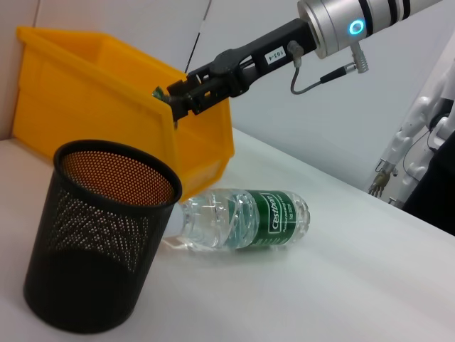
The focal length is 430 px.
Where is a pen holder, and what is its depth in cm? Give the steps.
Location: (100, 243)
Edges: (39, 224), (156, 252)
Size in pixels = sqrt((156 - 39)^2 + (252 - 224)^2) = 120 px
Actual size ≈ 7.7 cm
Depth = focal length * actual size / size in pixels = 430 * 7.7 / 120 = 27.6 cm
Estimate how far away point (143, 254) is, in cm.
28.4
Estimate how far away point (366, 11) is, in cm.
42.2
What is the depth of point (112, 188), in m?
0.331
